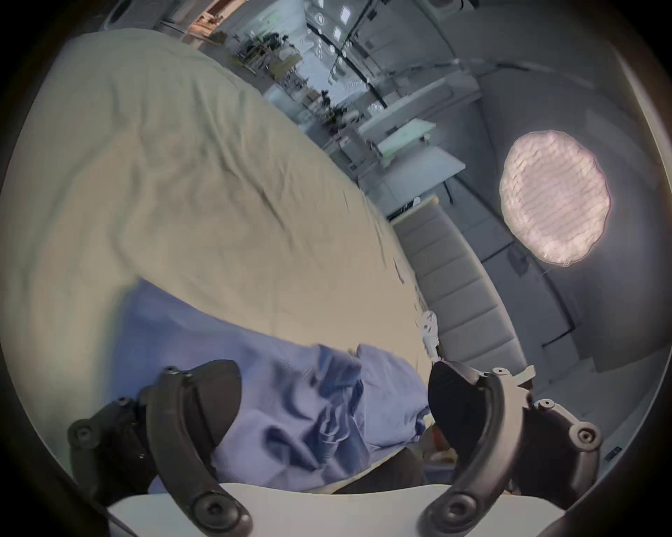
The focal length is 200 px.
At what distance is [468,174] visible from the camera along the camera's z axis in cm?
619.3

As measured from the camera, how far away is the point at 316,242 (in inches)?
15.34

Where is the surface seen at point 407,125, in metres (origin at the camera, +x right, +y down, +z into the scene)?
(1.613, -3.277, 3.586)

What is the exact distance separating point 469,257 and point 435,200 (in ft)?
1.655

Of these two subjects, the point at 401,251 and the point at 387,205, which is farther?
the point at 387,205

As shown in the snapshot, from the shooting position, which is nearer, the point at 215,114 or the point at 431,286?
the point at 215,114

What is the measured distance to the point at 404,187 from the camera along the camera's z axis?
2984mm

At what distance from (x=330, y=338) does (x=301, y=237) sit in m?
0.183

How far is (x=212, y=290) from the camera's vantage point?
168mm

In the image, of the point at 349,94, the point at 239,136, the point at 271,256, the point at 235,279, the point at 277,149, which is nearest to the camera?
the point at 235,279

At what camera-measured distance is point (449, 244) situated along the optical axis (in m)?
0.970

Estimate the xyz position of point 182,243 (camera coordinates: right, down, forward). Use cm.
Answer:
(-15.2, -2.6, 15.8)

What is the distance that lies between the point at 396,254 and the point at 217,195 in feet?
2.957

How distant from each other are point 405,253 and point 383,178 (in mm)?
2995

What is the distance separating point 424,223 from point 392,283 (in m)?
0.651

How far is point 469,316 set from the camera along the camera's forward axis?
0.757 metres

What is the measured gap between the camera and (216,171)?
237 millimetres

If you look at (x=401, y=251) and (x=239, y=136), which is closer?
(x=239, y=136)

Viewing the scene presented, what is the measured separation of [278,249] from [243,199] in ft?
0.311

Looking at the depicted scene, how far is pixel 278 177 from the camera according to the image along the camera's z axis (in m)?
0.388

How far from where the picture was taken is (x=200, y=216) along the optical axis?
0.620 feet

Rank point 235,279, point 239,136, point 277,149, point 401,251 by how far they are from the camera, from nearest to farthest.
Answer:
point 235,279, point 239,136, point 277,149, point 401,251

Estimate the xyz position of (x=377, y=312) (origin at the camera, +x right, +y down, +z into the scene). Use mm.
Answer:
(101, 104, 470)
